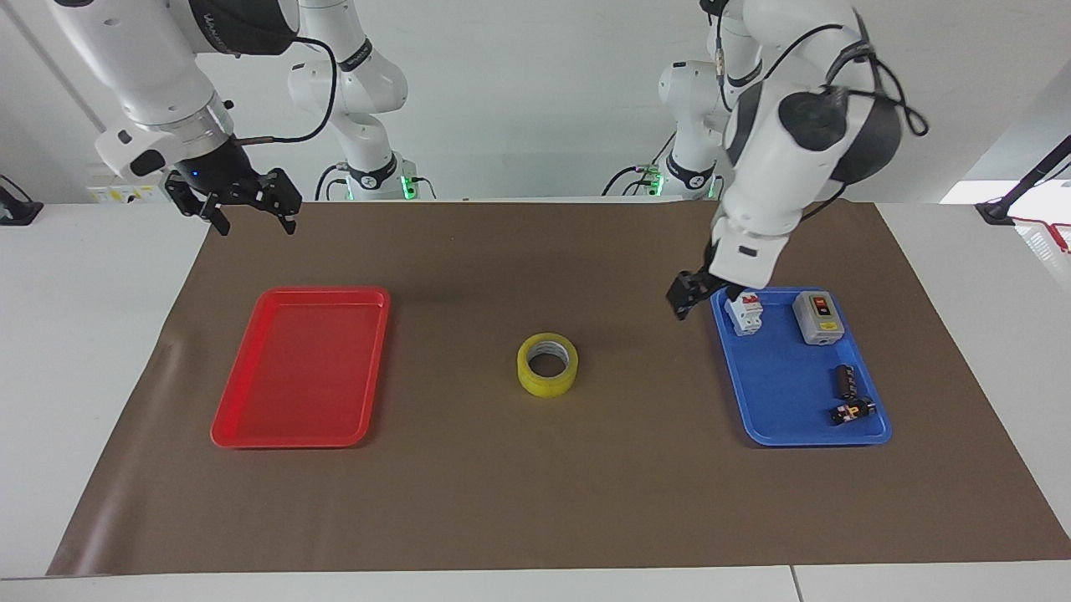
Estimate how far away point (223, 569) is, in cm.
77.5
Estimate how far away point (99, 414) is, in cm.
91.0
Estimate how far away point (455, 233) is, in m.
1.183
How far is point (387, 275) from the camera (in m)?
1.109
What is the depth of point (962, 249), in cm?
119.2
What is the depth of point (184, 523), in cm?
80.9
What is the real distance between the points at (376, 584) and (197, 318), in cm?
64.2
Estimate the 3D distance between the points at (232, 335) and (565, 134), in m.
1.281
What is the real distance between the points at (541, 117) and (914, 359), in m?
1.294
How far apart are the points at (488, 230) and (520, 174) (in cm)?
85.7
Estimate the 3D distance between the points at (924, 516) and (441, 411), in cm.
82.5
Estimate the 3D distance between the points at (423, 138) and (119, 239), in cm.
96.9
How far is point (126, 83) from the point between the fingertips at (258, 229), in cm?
26.4
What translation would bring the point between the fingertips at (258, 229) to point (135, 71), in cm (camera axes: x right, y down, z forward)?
2.3, -11.0, -25.0
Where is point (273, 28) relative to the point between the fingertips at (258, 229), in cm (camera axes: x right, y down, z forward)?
11.9, -18.0, -19.2
